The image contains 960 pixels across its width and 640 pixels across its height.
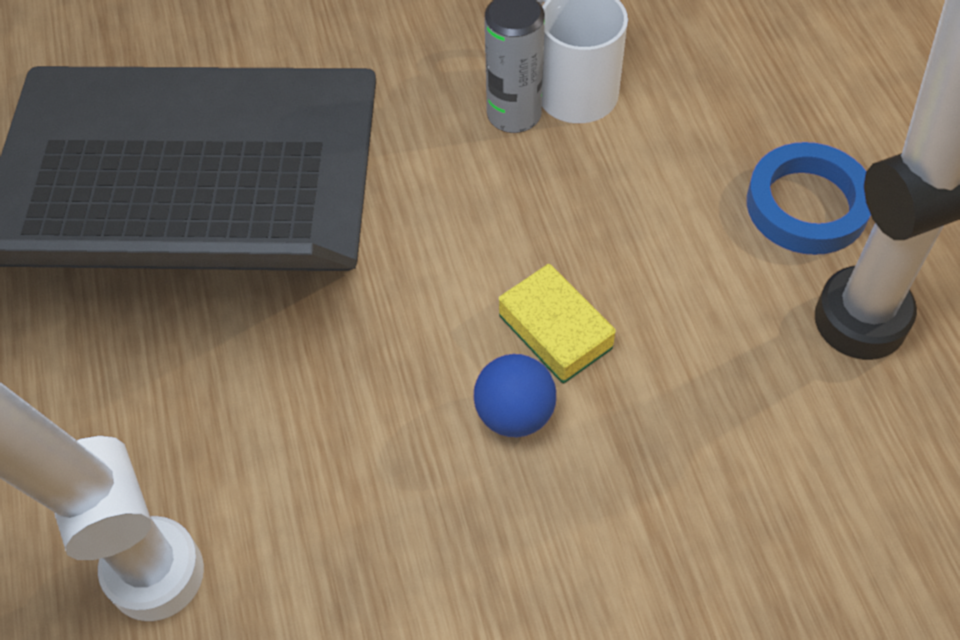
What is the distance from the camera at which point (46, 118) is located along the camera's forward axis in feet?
3.629

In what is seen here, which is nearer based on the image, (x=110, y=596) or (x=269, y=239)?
(x=110, y=596)

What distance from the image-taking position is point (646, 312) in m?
0.990

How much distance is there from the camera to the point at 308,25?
3.876 ft

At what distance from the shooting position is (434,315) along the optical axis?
99.3cm

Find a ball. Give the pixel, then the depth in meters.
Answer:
(514, 395), 0.879 meters

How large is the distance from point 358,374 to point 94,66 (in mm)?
448

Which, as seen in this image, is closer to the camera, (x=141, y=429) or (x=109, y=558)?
(x=109, y=558)

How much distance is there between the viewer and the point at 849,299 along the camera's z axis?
3.071 feet

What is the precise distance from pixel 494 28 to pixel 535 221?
175mm

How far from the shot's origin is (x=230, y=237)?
3.368 feet

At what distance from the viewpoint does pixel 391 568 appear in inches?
34.41

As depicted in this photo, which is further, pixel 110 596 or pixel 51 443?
pixel 110 596

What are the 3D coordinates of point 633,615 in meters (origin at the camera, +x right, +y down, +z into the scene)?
(0.114, 0.220, 0.851)

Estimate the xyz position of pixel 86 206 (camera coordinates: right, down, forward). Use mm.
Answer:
(-361, -104, 1047)

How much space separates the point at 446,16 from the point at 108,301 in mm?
454

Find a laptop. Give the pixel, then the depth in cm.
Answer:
(187, 168), 106.8 cm

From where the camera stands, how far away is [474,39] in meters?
1.166

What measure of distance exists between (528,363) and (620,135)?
0.307 meters
